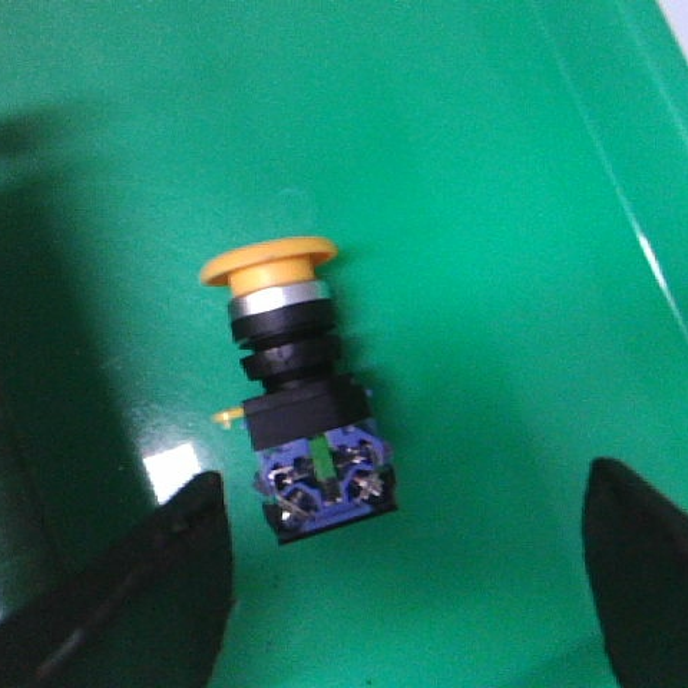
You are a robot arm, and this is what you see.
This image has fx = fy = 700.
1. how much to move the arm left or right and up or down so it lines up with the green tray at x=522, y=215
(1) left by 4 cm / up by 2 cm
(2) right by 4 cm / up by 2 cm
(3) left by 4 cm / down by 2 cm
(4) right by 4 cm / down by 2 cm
(2)
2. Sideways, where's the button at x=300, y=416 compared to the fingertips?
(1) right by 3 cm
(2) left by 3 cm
(2)
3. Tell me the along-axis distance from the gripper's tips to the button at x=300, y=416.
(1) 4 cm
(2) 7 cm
(2)
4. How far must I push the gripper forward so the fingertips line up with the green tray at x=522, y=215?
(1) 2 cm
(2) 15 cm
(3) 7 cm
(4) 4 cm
(2)
